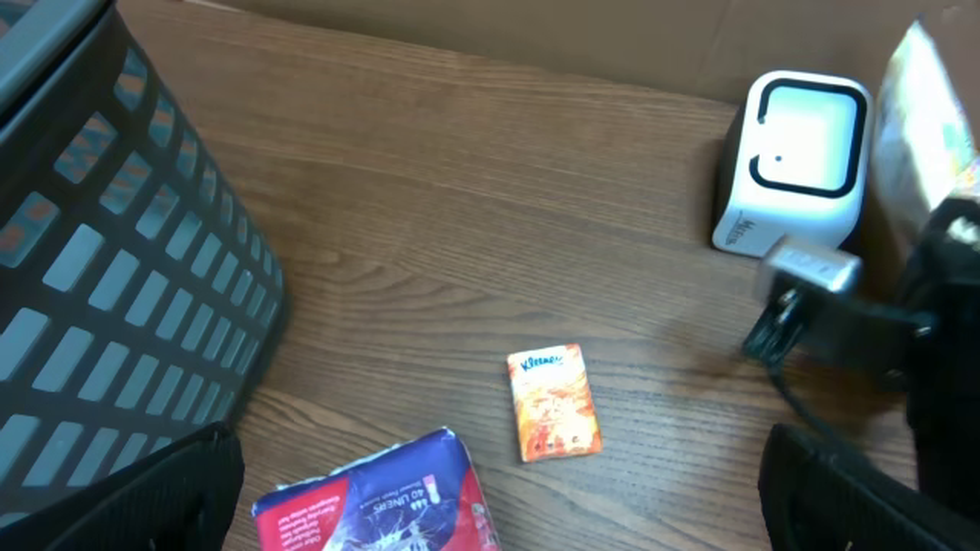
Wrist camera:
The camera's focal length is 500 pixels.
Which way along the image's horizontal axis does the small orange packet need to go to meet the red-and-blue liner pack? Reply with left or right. left
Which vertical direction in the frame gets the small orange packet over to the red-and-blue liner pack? down
